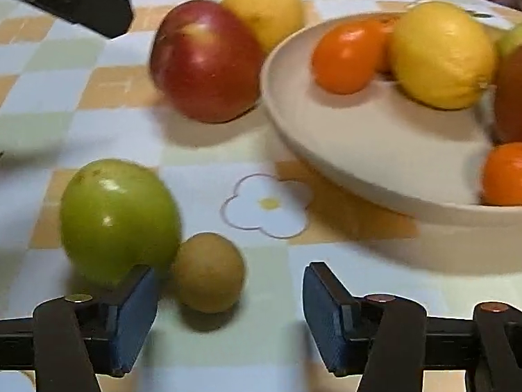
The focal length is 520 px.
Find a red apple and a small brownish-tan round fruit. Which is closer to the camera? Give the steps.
Red apple: pixel (205, 57), depth ≈ 24.9 cm
Small brownish-tan round fruit: pixel (209, 267), depth ≈ 15.0 cm
Comparison: 15.0 < 24.9
Closer to the camera: small brownish-tan round fruit
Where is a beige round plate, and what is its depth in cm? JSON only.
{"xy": [410, 158], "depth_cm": 23.9}
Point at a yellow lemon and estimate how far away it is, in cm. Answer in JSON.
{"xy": [441, 54], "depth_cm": 23.6}
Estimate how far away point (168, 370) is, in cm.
16.2
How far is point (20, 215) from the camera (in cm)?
22.8
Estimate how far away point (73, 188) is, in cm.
17.8
